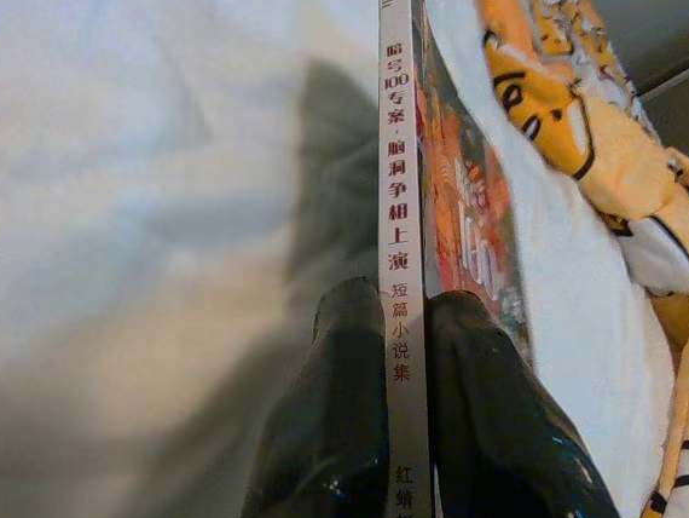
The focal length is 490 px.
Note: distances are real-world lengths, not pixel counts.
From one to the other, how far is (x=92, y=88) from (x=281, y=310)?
6.7 cm

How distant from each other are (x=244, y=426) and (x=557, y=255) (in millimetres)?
245

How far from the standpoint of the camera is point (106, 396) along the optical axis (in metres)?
0.091

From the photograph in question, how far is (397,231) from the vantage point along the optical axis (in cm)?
9.8

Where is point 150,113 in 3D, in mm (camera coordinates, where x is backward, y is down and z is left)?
(-120, -35, 47)

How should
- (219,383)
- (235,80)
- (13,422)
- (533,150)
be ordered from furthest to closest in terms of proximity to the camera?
(533,150) → (235,80) → (219,383) → (13,422)

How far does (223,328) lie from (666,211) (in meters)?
0.405

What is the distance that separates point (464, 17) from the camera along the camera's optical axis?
352 mm

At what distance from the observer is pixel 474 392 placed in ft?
0.212

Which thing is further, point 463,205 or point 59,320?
point 463,205

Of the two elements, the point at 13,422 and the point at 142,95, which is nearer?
the point at 13,422

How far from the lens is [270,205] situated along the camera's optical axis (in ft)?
0.452

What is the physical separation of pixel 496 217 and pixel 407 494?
160 mm

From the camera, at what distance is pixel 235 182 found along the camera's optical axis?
0.131m

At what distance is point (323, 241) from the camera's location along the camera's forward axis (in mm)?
151

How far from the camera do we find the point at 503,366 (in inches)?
2.66

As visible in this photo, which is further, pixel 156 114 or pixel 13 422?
pixel 156 114

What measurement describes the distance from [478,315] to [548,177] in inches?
12.15

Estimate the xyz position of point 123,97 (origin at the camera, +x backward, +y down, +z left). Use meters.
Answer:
(-0.117, -0.038, 0.052)

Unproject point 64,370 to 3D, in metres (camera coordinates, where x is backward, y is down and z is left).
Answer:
(-0.087, 0.020, 0.049)

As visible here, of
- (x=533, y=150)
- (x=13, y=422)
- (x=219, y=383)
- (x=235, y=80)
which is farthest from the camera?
(x=533, y=150)

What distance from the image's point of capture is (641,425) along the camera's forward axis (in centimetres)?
29.9

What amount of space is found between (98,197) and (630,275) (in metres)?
0.408
